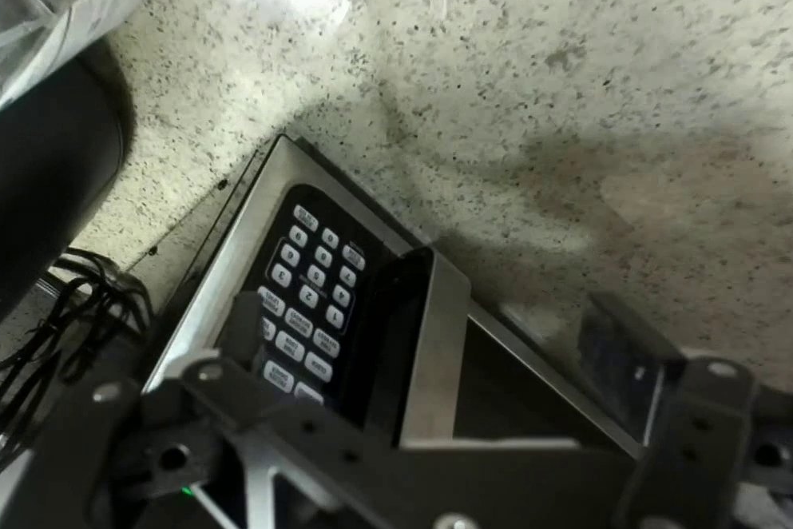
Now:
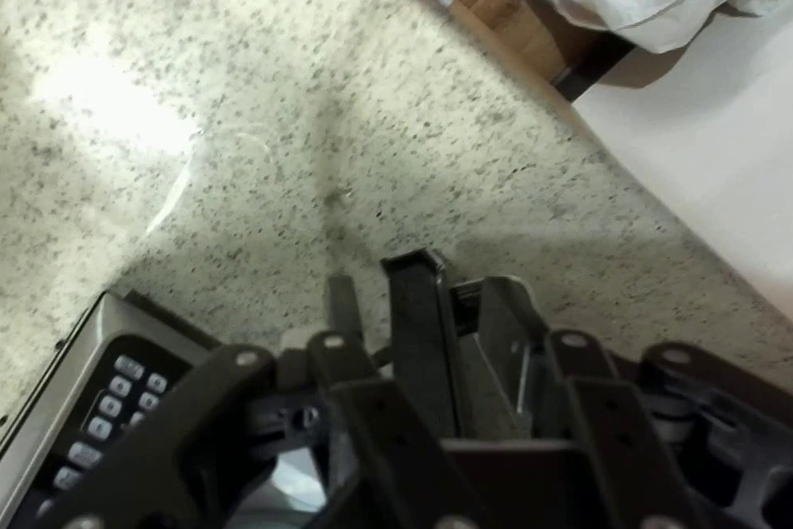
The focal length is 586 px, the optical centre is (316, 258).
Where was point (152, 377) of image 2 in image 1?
[326, 232]
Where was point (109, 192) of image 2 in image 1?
[301, 22]
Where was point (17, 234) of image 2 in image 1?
[193, 59]
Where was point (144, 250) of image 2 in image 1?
[324, 94]
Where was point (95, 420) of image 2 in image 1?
[277, 267]
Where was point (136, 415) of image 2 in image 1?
[313, 268]
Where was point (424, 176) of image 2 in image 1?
[682, 41]
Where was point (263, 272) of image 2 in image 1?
[449, 134]
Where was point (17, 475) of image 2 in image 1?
[214, 306]
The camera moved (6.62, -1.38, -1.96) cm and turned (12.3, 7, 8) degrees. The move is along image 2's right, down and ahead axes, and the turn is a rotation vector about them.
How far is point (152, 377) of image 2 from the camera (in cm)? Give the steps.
In image 1: (326, 232)
Lens distortion: small
Without the rotation = (326, 232) rotated by (-12.3, -7, -8) degrees = (259, 363)
Shift in x = 259 - 152 = 107 px
Pixels from centre = 259 - 316 = -57 px
Depth = (focal length × move right - pixels from centre × move ahead) / shift = (586 × 6.62 - (-57) × (-1.96)) / 107 = (3879.32 - 111.72) / 107 = 3767.6 / 107 = 35.2 cm
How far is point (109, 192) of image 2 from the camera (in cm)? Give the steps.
In image 1: (301, 22)
Lens distortion: small
Without the rotation = (301, 22) rotated by (-12.3, -7, -8) degrees = (209, 165)
Shift in x = 209 - 109 = 100 px
Pixels from centre = 209 - 316 = -107 px
Depth = (focal length × move right - pixels from centre × move ahead) / shift = (586 × 6.62 - (-107) × (-1.96)) / 100 = (3879.32 - 209.72) / 100 = 3669.6 / 100 = 36.7 cm
